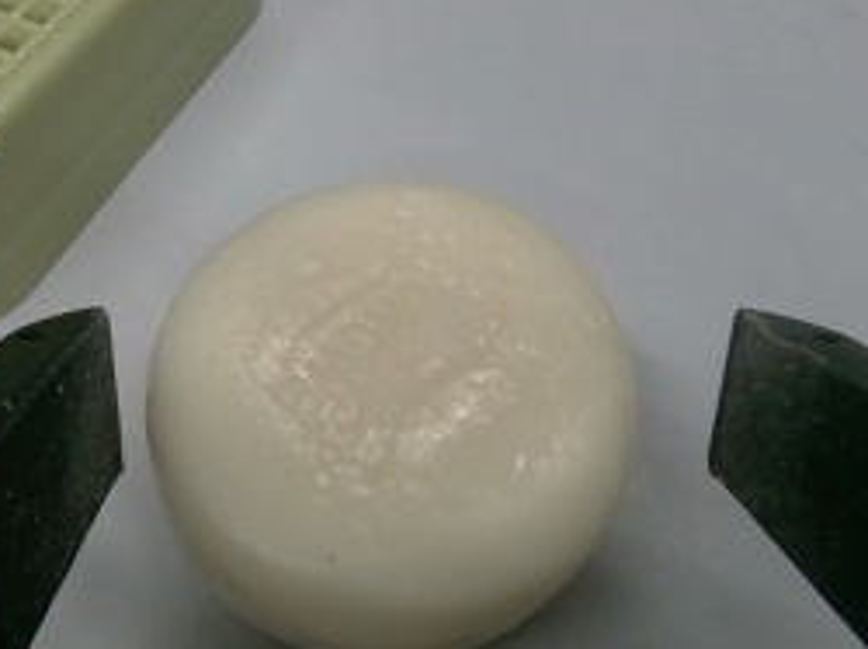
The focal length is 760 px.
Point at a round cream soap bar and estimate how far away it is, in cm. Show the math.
Location: (394, 414)
Edges: (219, 589), (560, 248)
Size in the image = √((560 - 219)² + (589 - 248)²) = 482 px
Actual size ≈ 6.3 cm
Depth = focal length × actual size / size in the image = 760 × 6.3 / 482 = 9.9 cm
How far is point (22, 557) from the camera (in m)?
0.071
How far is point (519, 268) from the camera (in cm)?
10.2
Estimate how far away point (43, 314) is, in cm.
14.2
